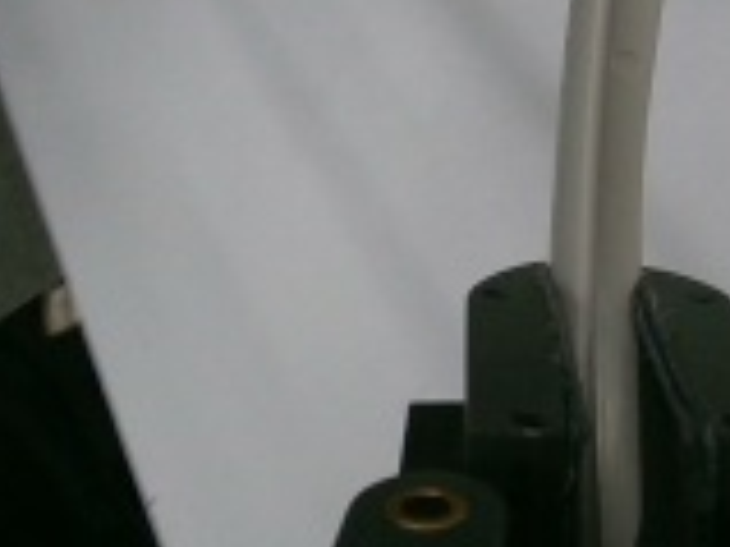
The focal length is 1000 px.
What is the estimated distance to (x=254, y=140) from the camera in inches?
11.36

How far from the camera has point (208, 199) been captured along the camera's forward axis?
0.935 ft

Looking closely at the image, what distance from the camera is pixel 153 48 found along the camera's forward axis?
32.1cm

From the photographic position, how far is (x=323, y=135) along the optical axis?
0.279m

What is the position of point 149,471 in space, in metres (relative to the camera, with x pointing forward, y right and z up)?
(0.253, -0.052, -0.049)

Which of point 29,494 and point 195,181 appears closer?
point 195,181

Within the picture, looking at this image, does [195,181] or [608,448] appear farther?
[195,181]

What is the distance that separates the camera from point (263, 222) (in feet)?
0.898

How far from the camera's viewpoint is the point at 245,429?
0.248 meters

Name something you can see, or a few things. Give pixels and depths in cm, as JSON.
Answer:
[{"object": "narrow curved rod", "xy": [612, 199], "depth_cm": 10.3}]

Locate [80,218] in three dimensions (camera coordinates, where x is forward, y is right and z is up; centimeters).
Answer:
(30.1, -8.0, 1.6)

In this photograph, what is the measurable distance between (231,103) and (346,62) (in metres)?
0.036

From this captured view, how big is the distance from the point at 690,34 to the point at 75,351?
254mm

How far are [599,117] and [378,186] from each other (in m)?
0.160

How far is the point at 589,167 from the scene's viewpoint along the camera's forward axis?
0.103m

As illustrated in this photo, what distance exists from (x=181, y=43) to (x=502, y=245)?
0.436ft

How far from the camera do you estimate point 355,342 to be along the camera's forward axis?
0.808 ft

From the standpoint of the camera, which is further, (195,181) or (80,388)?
(80,388)
